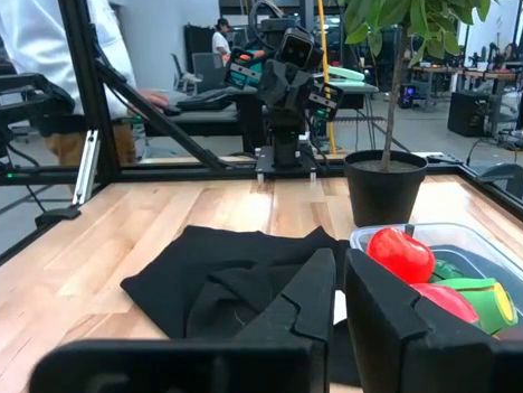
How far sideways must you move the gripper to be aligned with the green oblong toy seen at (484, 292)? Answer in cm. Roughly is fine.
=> 11cm right or so.
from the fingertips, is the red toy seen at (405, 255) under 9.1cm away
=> nope
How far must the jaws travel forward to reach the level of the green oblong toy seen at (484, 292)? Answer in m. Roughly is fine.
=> Close to 0.12m.
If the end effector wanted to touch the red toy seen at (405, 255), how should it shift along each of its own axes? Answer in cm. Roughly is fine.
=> Shift 6cm right, 8cm down and 15cm forward.
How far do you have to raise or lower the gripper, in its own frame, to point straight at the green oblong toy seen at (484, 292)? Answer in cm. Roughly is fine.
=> You'd move 9cm down.
